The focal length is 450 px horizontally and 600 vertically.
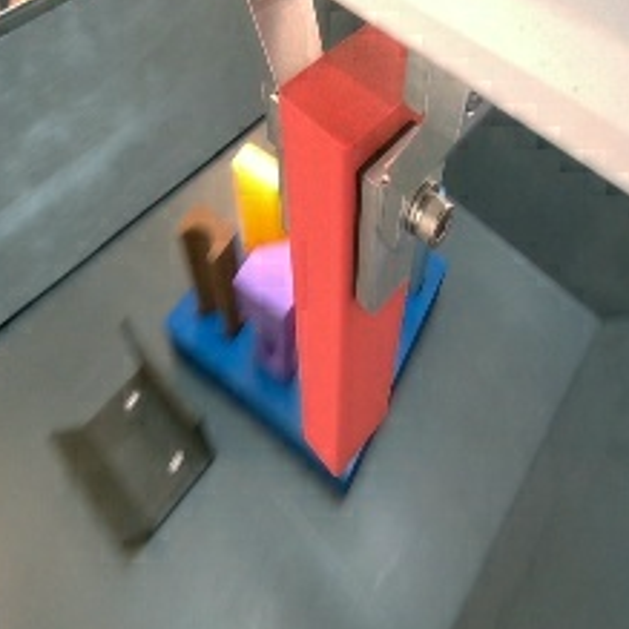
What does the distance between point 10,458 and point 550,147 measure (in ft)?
2.124

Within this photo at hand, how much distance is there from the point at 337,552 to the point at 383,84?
0.378 meters

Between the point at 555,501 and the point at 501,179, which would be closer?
the point at 555,501

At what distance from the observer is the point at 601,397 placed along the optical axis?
1.519 feet

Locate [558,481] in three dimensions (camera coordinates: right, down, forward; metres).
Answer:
(0.240, 0.123, 0.429)

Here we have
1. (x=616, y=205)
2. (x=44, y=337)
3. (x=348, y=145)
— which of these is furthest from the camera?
(x=44, y=337)

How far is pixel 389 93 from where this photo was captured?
118 mm

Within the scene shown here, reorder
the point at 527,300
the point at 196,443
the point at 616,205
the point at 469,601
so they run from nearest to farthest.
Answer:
the point at 469,601, the point at 196,443, the point at 616,205, the point at 527,300

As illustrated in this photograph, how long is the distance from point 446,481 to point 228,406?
9.46 inches

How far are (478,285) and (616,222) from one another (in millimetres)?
158

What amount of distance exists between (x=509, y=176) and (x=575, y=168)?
77mm

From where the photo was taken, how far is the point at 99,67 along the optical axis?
577mm

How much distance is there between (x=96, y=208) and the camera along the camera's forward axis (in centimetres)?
57.6

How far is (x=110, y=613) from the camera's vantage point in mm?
402

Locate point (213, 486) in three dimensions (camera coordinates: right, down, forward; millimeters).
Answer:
(-102, 132, 453)

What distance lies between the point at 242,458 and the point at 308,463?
7.0 centimetres

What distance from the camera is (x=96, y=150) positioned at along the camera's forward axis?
0.576 metres

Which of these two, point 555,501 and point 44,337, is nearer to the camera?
point 555,501

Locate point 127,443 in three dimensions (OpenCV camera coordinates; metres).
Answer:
(-0.194, 0.101, 0.465)

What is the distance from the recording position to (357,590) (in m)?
0.413

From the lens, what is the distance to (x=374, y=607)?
40.7 centimetres

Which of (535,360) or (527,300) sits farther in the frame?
(527,300)

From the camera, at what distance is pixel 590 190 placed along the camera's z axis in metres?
0.507
